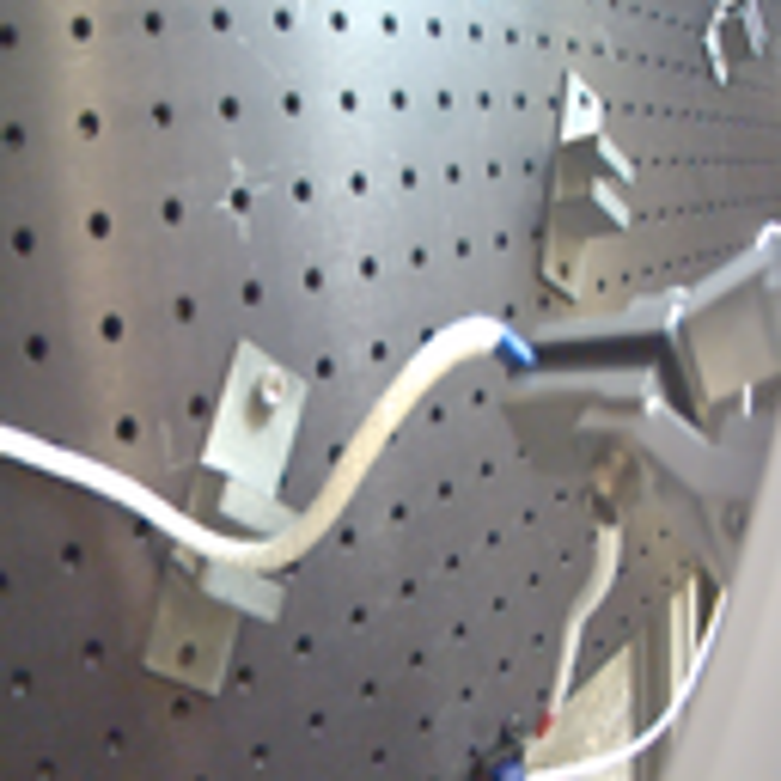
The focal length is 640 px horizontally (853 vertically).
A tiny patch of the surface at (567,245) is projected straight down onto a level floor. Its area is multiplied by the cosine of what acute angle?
About 2 degrees
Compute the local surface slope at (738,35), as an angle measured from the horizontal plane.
About 86 degrees
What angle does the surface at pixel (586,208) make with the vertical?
About 2 degrees
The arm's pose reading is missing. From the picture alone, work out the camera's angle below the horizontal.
About 54 degrees
